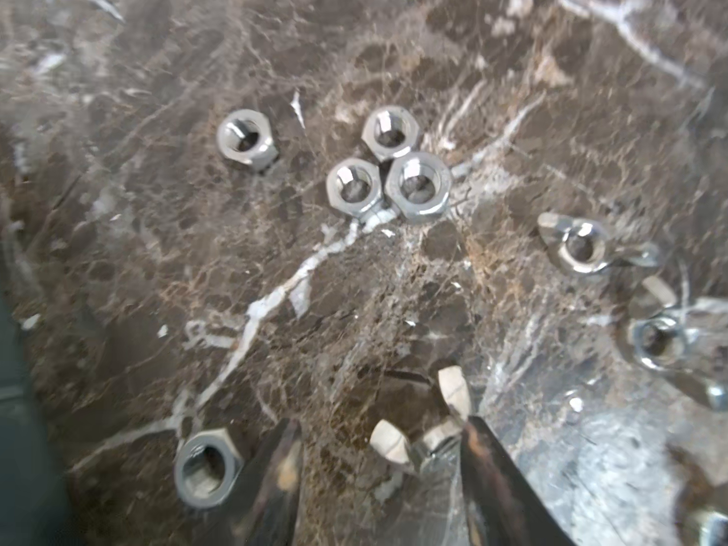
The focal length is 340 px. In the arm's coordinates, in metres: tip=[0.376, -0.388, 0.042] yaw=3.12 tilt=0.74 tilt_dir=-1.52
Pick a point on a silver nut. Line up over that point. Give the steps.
Silver nut: pixel (420, 176)
Spot straight below the gripper: (386, 414)
Gap right in the image ≈ 0.014 m
Gap up in the image ≈ 0.084 m
Image right, in the arm's axes = (cos(yaw), sin(yaw)) = (cos(3.12), sin(3.12)) = (-1.000, 0.022)
Image up, in the arm's axes = (-sin(yaw), cos(yaw)) = (-0.022, -1.000)
Move = gap right × image right + gap up × image up = 0.014 × (-1.000, 0.022) + 0.084 × (-0.022, -1.000) = (-0.016, -0.084) m
Target = tip + move = (0.376, -0.388) + (-0.016, -0.084) = (0.360, -0.472) m
Length of the move = √((-0.016)² + (-0.084)²) = 0.086 m
Lined up already (within 0.02 m)? 0.086 ≥ 0.02, so no
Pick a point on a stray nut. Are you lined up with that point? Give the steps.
Stray nut: pixel (390, 134)
Spot straight below the gripper: (386, 414)
Gap right in the image ≈ 0.002 m
Gap up in the image ≈ 0.102 m
Image right, in the arm's axes = (cos(yaw), sin(yaw)) = (cos(3.12), sin(3.12)) = (-1.000, 0.022)
Image up, in the arm's axes = (-sin(yaw), cos(yaw)) = (-0.022, -1.000)
Move = gap right × image right + gap up × image up = 0.002 × (-1.000, 0.022) + 0.102 × (-0.022, -1.000) = (-0.004, -0.102) m
Target = tip + move = (0.376, -0.388) + (-0.004, -0.102) = (0.372, -0.490) m
Length of the move = √((-0.004)² + (-0.102)²) = 0.102 m
Lined up (within 0.02 m)? 0.102 ≥ 0.02, so no
